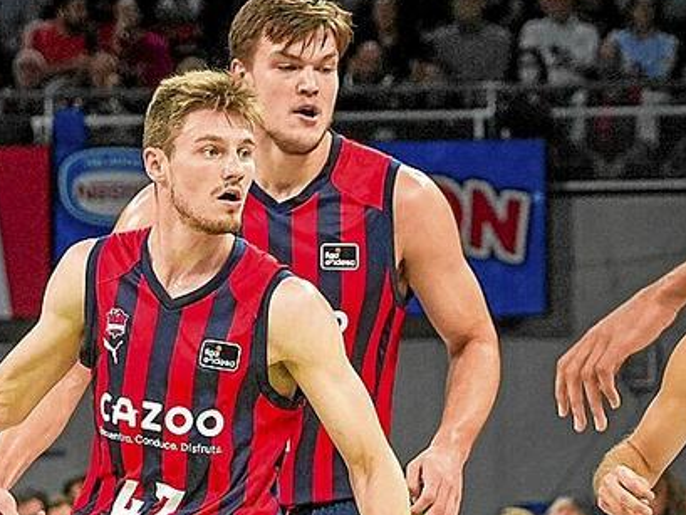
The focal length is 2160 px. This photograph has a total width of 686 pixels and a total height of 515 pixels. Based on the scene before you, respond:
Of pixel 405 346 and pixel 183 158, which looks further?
pixel 405 346

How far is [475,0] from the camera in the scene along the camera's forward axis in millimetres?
14703

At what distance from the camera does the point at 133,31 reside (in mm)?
15121

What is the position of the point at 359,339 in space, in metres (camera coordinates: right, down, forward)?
(0.04, 0.21, 5.57)

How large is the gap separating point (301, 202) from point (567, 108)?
7440mm

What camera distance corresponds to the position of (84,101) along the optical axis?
13.5 metres

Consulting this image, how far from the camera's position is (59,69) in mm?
14872

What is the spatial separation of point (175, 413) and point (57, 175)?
8716 millimetres

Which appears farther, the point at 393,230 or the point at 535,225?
the point at 535,225

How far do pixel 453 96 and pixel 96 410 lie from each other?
848 cm

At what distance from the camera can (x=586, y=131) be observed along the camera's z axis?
506 inches

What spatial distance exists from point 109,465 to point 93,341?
29cm

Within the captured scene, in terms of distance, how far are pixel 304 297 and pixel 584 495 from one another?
332 inches

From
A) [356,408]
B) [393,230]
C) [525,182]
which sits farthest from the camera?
[525,182]

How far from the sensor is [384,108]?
13233 mm

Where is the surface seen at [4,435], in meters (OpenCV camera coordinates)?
(-0.84, 0.44, 5.40)

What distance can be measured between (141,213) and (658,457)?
141 centimetres

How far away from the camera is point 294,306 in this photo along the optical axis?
4.74 metres

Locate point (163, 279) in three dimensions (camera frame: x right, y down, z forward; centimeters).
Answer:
(-40, 5, 487)

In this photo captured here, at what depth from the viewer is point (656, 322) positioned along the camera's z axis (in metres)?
3.55

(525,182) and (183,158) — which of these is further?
(525,182)

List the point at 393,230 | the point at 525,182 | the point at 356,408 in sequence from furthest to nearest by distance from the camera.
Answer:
1. the point at 525,182
2. the point at 393,230
3. the point at 356,408

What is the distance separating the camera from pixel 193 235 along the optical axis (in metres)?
4.86
